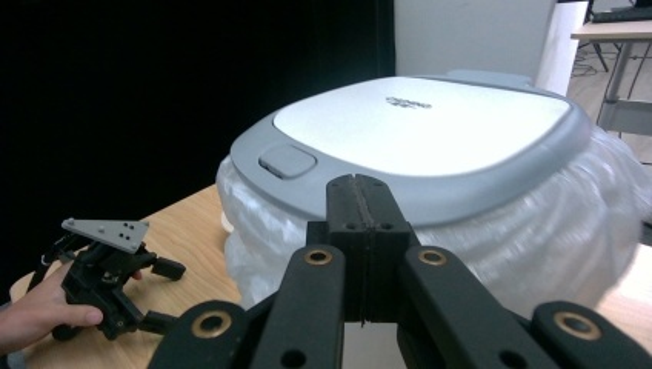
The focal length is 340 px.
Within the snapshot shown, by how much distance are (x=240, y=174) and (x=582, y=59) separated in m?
4.240

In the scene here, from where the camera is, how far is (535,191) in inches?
5.54

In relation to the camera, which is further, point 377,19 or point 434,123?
point 377,19

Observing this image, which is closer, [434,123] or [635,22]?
[434,123]

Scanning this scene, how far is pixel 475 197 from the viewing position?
0.136m

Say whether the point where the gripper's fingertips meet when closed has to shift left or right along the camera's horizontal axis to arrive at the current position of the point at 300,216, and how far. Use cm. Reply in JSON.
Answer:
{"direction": "left", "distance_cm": 2.0}

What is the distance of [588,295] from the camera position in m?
0.140

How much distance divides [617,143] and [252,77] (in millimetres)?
1299

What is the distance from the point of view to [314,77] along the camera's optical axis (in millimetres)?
1544

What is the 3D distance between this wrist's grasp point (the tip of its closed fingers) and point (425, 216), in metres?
0.038

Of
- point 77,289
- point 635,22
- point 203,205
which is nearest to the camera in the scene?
point 77,289

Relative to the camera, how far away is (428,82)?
26.9 centimetres

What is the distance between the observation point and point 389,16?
1.710 metres

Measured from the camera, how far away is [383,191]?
0.348 ft

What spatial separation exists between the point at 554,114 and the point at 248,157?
0.175 m

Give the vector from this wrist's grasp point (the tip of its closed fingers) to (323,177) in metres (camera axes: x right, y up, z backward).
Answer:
(-0.010, 0.010, -0.051)

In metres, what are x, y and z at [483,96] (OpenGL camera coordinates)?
(0.106, 0.059, -0.222)

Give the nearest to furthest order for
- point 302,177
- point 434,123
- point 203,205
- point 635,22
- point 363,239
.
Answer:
point 363,239 → point 302,177 → point 434,123 → point 203,205 → point 635,22

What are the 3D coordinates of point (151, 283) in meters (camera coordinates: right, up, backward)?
(-0.245, -0.141, -0.469)

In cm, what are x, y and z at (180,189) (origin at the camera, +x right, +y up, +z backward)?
(-54.7, -2.2, -126.1)

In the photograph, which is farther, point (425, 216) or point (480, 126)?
point (480, 126)

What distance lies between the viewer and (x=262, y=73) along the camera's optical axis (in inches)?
53.09

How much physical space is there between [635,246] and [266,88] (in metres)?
1.363

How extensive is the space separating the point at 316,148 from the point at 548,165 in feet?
0.369

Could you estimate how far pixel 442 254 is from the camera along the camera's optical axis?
74 mm

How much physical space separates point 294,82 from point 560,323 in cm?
150.9

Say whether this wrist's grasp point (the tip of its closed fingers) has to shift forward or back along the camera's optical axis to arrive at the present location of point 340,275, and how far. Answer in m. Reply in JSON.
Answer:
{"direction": "back", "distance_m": 0.046}
